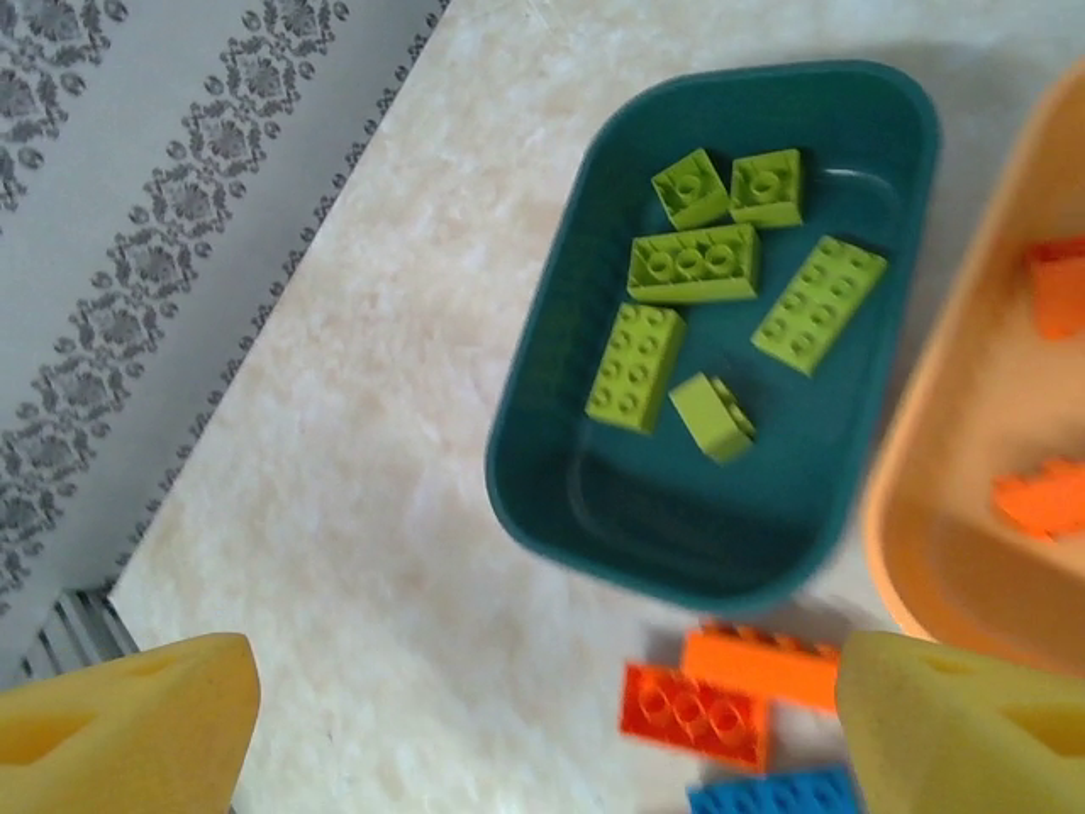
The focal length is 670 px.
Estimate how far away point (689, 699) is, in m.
0.289
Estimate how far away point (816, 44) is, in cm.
37.1
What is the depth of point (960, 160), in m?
0.315
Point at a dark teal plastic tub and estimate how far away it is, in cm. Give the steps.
Position in the image: (712, 526)
Edges: (635, 589), (794, 65)
Span in pixels = sqrt((794 - 635)**2 + (589 - 65)**2) = 548 px
Real span ~ 24.2 cm
Depth = focal length * real span / span in pixels = 670 * 24.2 / 548 = 29.6 cm
